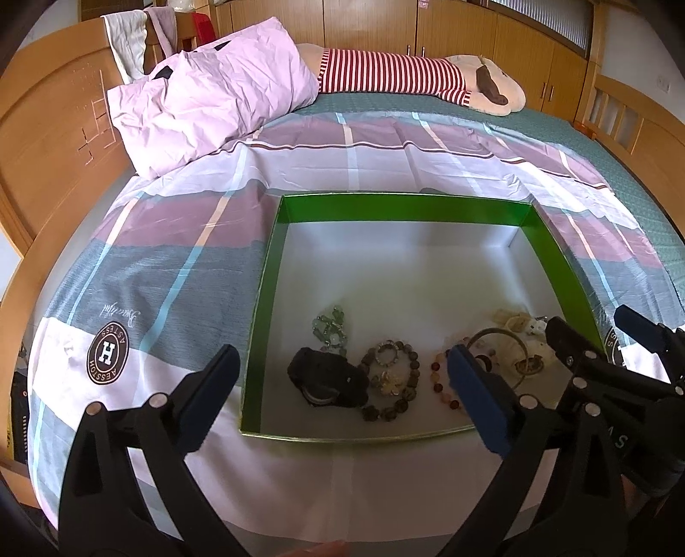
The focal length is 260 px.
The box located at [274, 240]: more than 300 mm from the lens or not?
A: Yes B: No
B: No
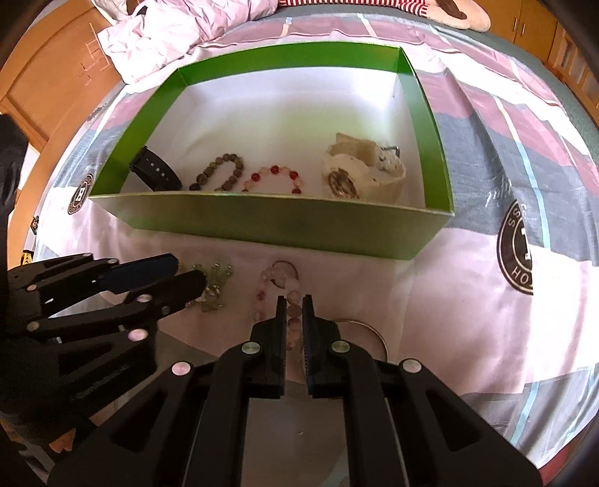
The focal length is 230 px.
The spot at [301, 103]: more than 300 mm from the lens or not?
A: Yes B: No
B: No
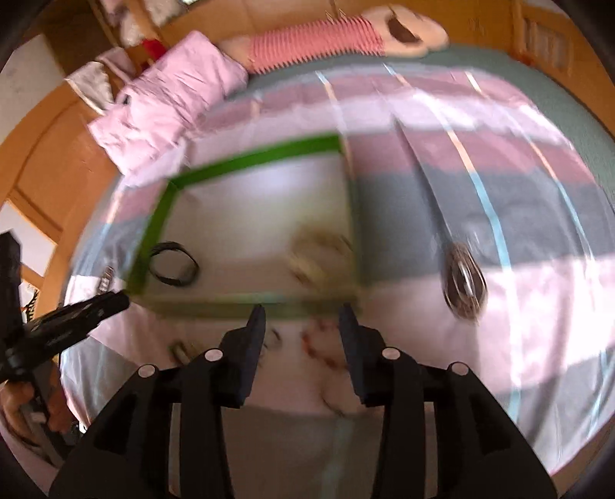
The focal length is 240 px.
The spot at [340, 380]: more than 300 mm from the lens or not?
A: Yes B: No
B: No
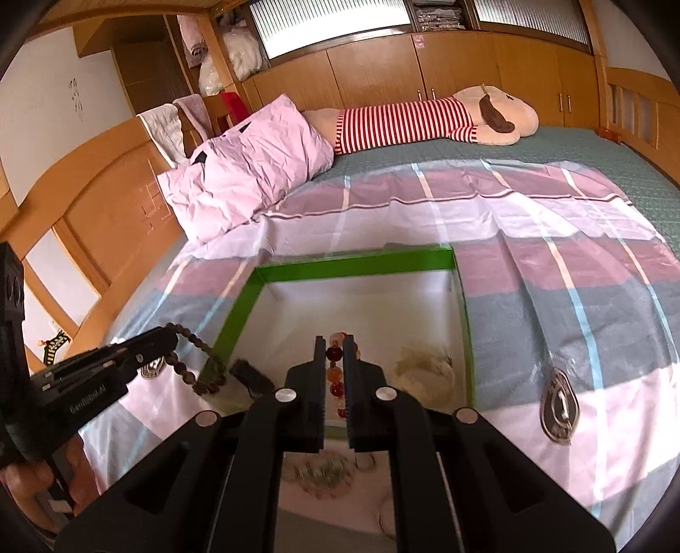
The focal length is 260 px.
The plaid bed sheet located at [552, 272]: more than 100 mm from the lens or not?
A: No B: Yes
B: Yes
